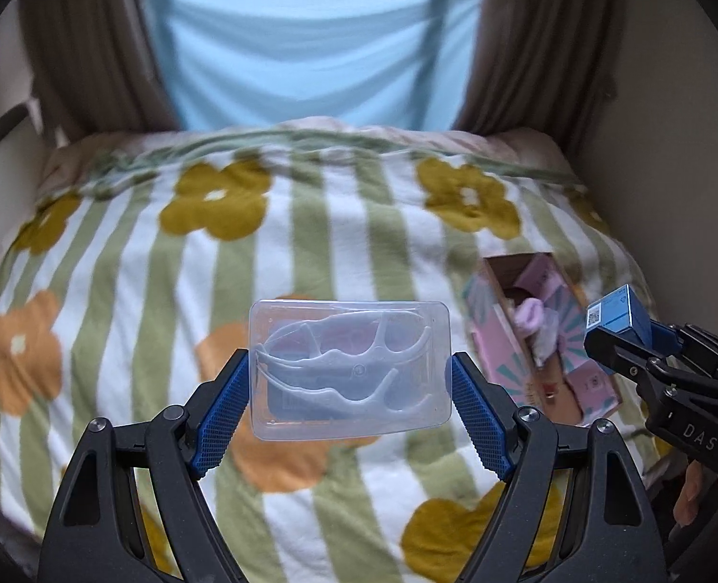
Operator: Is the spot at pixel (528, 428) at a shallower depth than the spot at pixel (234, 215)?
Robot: yes
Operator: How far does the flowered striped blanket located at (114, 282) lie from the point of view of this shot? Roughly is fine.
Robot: 43 centimetres
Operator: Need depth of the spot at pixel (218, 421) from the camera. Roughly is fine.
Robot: 8 centimetres
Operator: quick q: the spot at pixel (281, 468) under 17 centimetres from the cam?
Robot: no
